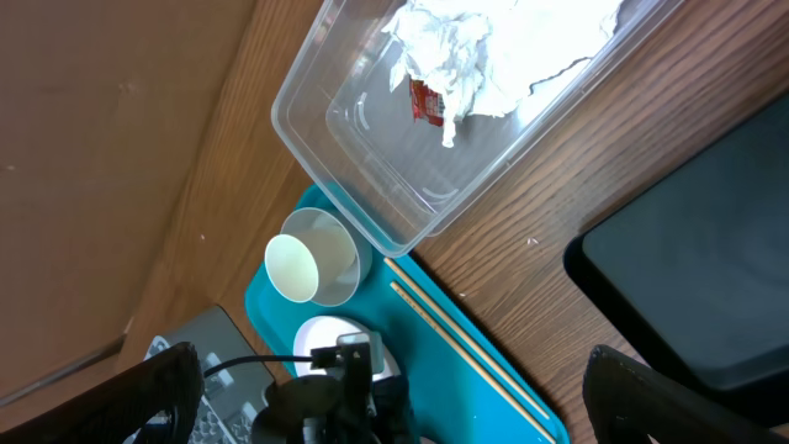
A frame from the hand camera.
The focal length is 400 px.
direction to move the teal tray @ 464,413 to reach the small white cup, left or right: left
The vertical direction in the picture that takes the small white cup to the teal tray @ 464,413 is down.
